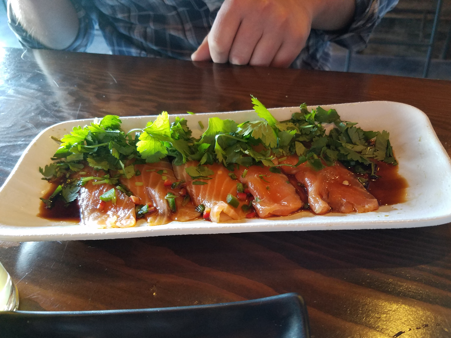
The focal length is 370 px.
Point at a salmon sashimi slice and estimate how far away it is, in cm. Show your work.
Position in the image: (332, 188)
Edge pixels: (280, 162), (377, 209)
Apparent span = √((377 - 280)² + (209 - 162)²) = 108 px
True span ≈ 6.8 cm
Distance from the camera = focal length · true span / apparent span = 370 · 6.8 / 108 = 23.3 cm
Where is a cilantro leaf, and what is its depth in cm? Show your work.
Position in the image: (217, 129)
Edge pixels: (199, 141), (234, 121)
Apparent span = √((234 - 199)² + (141 - 121)²) = 40 px
True span ≈ 2.6 cm
Distance from the camera = focal length · true span / apparent span = 370 · 2.6 / 40 = 24.1 cm
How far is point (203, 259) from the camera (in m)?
0.202
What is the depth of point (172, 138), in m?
0.234
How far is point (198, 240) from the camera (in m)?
0.210
